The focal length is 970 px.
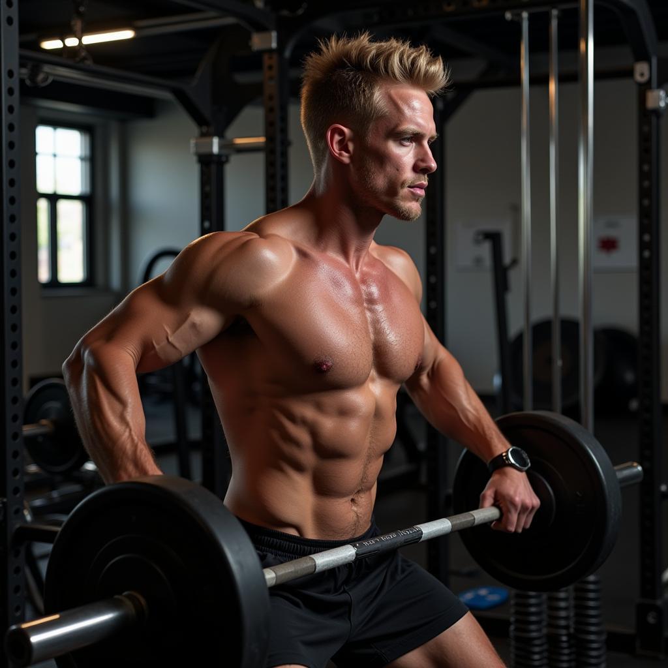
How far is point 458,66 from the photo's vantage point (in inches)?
357

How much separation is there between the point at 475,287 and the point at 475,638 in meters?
7.26

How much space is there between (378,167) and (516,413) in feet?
2.24

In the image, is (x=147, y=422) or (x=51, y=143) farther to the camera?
(x=51, y=143)

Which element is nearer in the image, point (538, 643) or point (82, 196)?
point (538, 643)

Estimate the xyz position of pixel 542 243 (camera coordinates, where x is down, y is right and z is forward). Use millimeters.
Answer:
(-802, 1850, 8641)

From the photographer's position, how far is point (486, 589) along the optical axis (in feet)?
12.1

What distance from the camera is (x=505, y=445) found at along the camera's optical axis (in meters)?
1.98

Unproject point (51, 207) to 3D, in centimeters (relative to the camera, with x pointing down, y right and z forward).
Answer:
(-128, -287, 989)

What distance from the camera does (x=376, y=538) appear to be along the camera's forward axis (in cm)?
163

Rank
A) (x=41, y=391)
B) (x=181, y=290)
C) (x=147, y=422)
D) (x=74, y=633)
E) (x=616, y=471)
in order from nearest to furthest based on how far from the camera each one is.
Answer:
(x=74, y=633)
(x=181, y=290)
(x=616, y=471)
(x=41, y=391)
(x=147, y=422)

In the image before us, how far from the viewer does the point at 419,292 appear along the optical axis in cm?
203

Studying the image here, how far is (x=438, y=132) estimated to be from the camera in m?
3.12

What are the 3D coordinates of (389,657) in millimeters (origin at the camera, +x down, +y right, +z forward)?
(599, 102, 1804)

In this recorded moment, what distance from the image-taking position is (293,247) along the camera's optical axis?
174cm

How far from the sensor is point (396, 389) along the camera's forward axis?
1.90m

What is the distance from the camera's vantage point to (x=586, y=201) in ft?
8.43

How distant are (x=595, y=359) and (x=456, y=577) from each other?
415 centimetres

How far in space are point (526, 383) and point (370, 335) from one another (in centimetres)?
123

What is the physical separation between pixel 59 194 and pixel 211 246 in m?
8.83

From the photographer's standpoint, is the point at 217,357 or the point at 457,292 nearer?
the point at 217,357

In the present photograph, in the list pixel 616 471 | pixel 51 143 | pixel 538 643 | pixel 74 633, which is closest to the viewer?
pixel 74 633

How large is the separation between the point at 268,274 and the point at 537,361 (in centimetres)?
622
